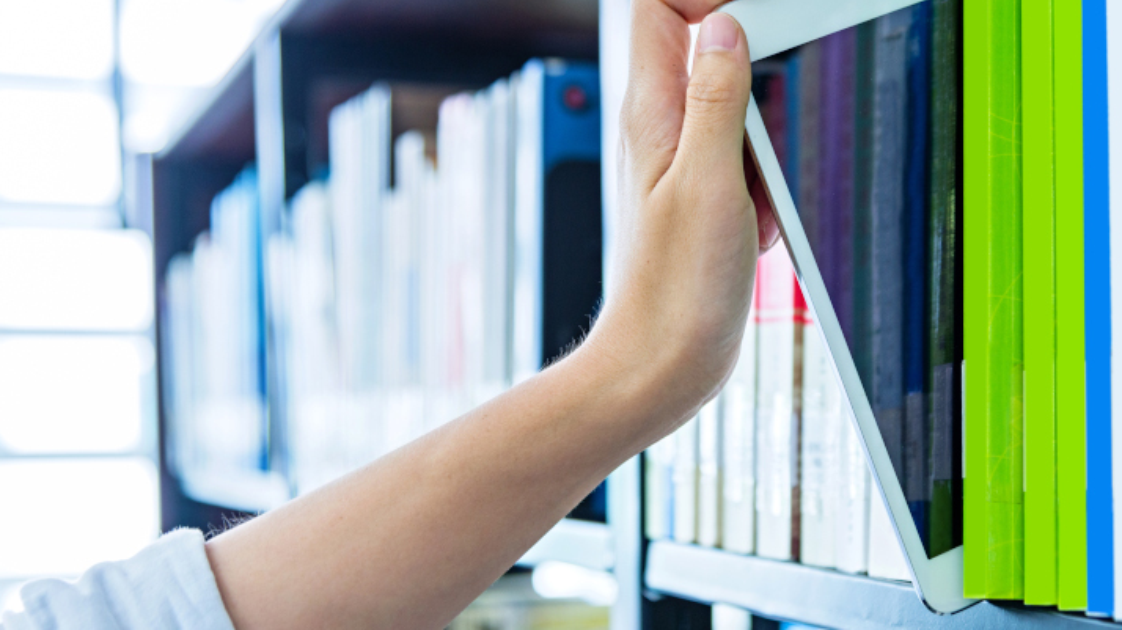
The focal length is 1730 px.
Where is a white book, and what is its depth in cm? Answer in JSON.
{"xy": [778, 406], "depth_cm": 76.1}
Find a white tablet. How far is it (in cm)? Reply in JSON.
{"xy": [879, 212], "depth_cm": 61.9}
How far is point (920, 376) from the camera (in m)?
0.611
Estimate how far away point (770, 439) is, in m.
0.764
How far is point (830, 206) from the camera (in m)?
0.618
